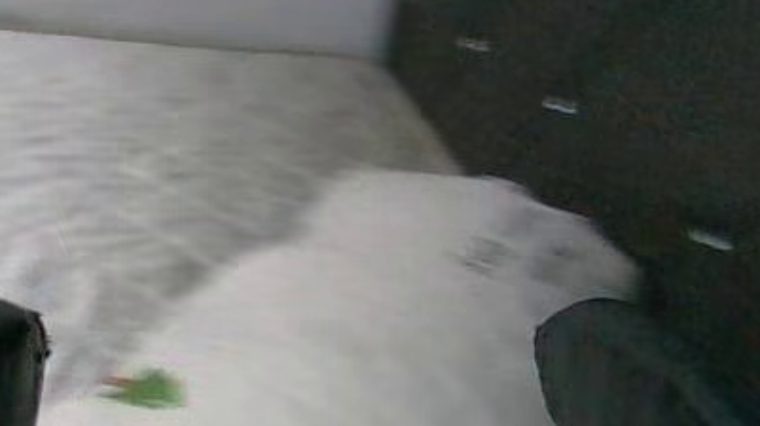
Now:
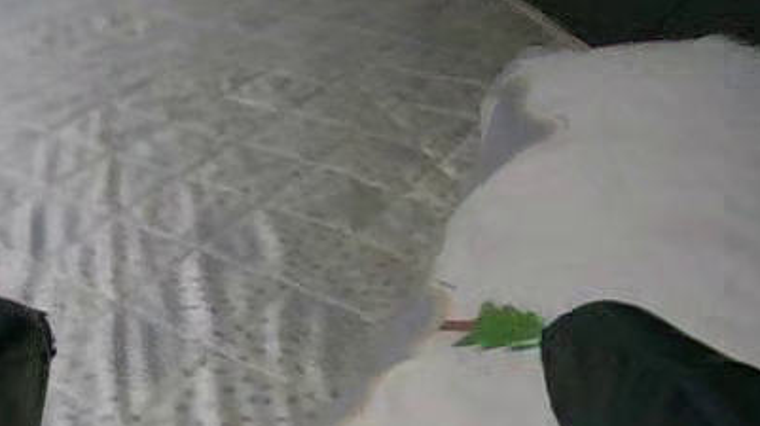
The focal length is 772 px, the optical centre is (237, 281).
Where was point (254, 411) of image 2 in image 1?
out of view
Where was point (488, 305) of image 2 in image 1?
[154, 370]
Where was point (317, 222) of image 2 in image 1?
[135, 286]
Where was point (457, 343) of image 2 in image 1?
[106, 395]
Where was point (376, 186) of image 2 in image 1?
[204, 263]
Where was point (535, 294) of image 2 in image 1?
[192, 366]
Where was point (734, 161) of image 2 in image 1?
[410, 284]
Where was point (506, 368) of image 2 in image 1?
[133, 422]
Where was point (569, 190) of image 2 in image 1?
[271, 286]
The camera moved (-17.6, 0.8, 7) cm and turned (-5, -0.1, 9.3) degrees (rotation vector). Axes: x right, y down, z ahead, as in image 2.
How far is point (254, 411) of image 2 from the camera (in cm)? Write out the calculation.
In image 1: out of view, so can't triangulate
Depth by eye ≈ 52.2 cm
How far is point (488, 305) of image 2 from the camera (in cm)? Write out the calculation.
In image 1: (154, 370)
Lens distortion: small
Corrected for the turn = (154, 370) rotated by (5, 0.1, -9.3) degrees = (166, 315)
Disparity in x = 166 − 488 = -322 px
Pixels from centre = 166 − 237 = -71 px
Depth = (focal length × move right − pixels from centre × move ahead) ÷ disparity = (772 × (-17.6) − (-71) × 7) ÷ (-322) = (-13587.2 − (-497)) ÷ (-322) = -13090.2 ÷ (-322) = 40.7 cm
